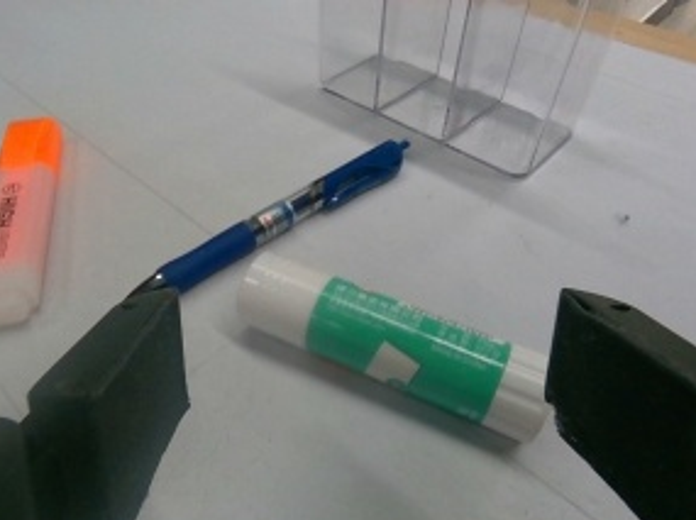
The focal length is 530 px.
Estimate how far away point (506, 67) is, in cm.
21.7
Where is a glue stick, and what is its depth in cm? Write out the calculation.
Pixel: (470, 372)
Endpoints: (381, 380), (412, 308)
Span in pixels = √((412 − 381)² + (380 − 308)²) = 78 px
True span ≈ 2.4 cm
Depth = focal length × true span ÷ span in pixels = 530 × 2.4 ÷ 78 = 16.3 cm
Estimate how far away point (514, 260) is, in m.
0.208
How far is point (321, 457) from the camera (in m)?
0.155
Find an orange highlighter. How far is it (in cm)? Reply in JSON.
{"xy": [1, 284], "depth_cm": 18.0}
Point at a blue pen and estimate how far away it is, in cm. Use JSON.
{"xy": [374, 164], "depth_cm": 23.4}
